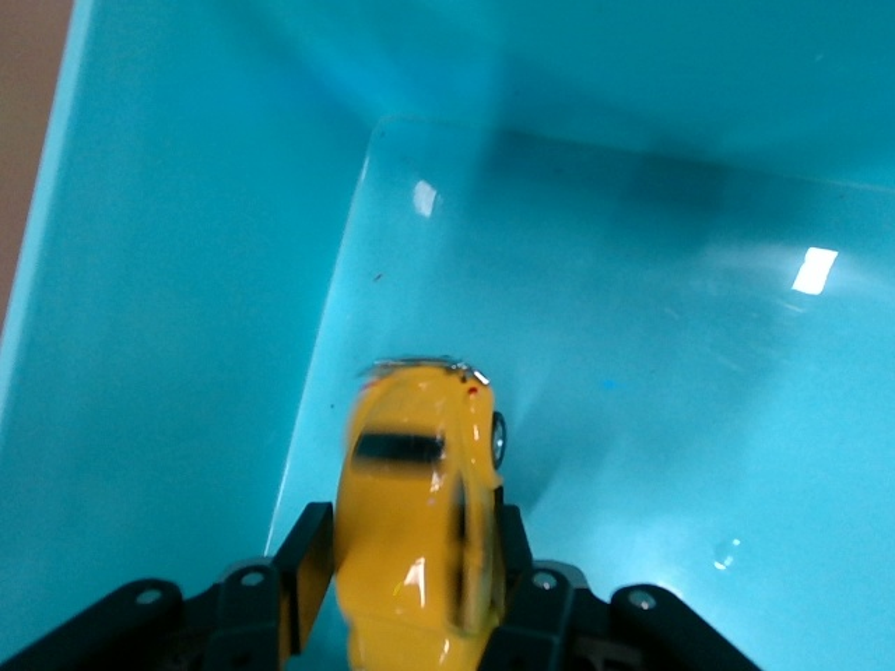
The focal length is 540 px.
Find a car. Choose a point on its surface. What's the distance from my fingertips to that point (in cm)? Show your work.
Where the fingertips would meet: pixel (415, 534), depth: about 16.4 cm
Car: pixel (413, 538), depth: about 13.2 cm
Forward = object depth - fingertip depth = 13.2 - 16.4 = -3.2 cm
Right of the fingertips: about 0.2 cm
Down from the fingertips: about -1.1 cm
Straight-line distance = sqrt(forward^2 + right^2 + down^2) = sqrt((-3.2)^2 + 0.2^2 + (-1.1)^2) = 3.4 cm
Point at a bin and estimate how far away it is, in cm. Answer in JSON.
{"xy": [168, 350], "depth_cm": 13.9}
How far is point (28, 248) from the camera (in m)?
0.10
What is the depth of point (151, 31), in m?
0.11
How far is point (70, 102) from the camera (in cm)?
10.2
